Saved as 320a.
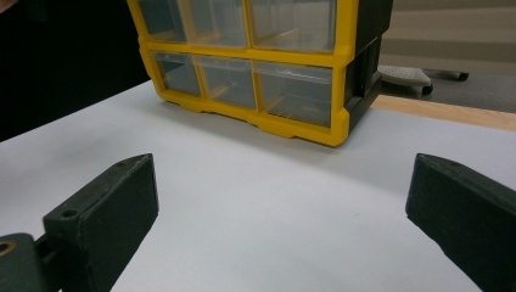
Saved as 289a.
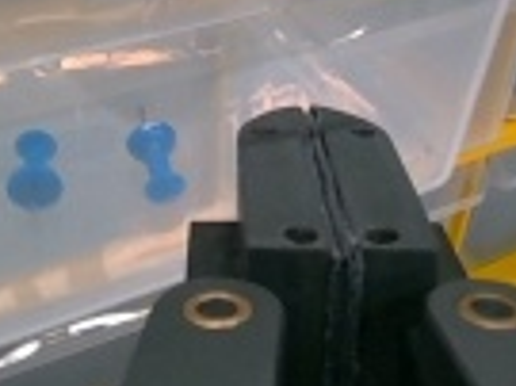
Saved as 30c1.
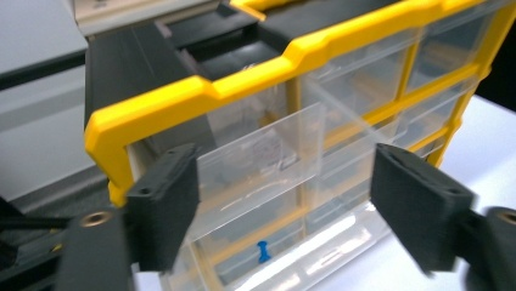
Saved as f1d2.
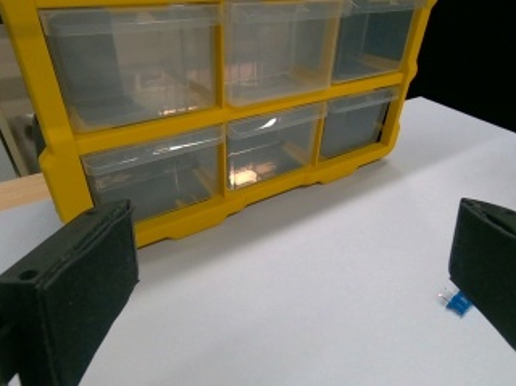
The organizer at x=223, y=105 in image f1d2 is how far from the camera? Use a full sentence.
Looking through the camera, the organizer at x=223, y=105 in image f1d2 is about 29.6cm away.
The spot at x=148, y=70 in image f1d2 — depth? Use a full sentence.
Measured from the camera, the spot at x=148, y=70 in image f1d2 is 25.2cm away.
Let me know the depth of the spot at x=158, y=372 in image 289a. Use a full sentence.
The estimated depth of the spot at x=158, y=372 in image 289a from the camera is 6.8cm.
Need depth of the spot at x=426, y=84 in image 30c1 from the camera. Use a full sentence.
From where the picture was taken, the spot at x=426, y=84 in image 30c1 is about 27.7cm away.
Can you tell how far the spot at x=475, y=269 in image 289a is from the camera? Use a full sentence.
From the lens, the spot at x=475, y=269 in image 289a is about 40.0cm away.
